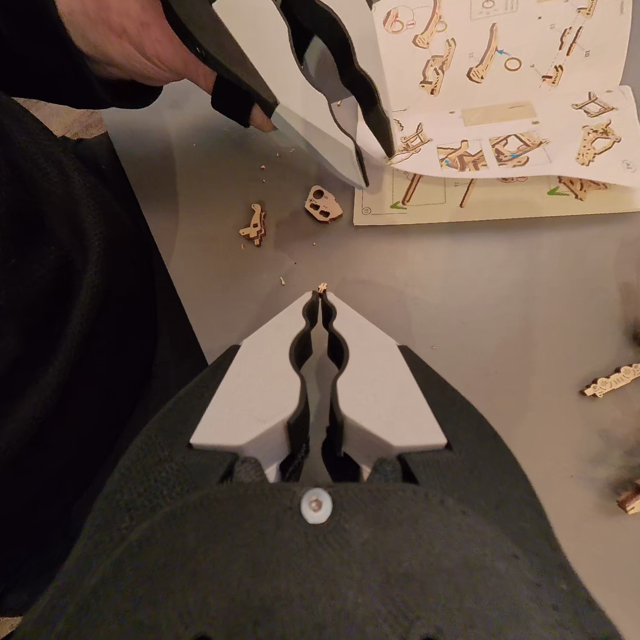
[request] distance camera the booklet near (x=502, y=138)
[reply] It's 171 millimetres away.
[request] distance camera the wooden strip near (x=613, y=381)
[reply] It's 134 millimetres away.
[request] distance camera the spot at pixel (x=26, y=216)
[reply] It's 136 millimetres away.
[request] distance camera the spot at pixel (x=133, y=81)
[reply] It's 187 millimetres away.
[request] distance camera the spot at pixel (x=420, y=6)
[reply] It's 191 millimetres away.
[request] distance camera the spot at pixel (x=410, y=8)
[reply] It's 192 millimetres away.
